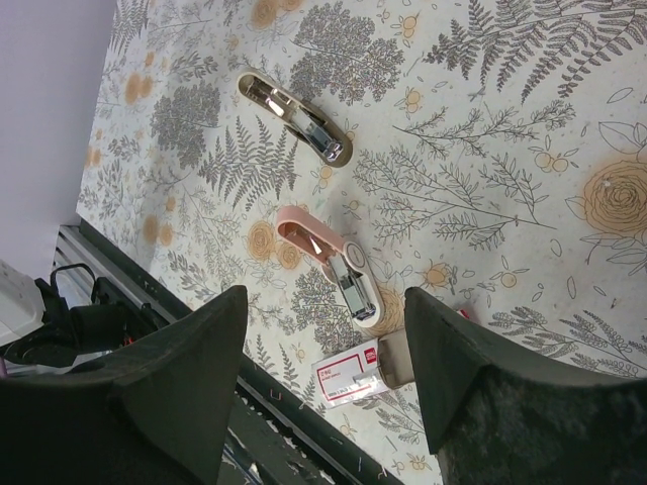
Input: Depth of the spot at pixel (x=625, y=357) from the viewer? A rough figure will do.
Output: ~212 millimetres.
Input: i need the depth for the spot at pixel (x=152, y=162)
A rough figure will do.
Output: ~529 millimetres.
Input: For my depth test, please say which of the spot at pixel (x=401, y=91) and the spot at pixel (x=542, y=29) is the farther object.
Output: The spot at pixel (x=401, y=91).
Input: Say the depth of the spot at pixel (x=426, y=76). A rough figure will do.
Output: ~291 millimetres.
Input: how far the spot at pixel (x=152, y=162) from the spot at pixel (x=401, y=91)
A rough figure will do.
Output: ~370 millimetres.
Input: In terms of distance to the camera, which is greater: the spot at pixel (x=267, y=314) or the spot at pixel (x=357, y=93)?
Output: The spot at pixel (x=267, y=314).
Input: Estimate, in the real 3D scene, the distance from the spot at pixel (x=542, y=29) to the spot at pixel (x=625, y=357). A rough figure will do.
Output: ~200 millimetres.
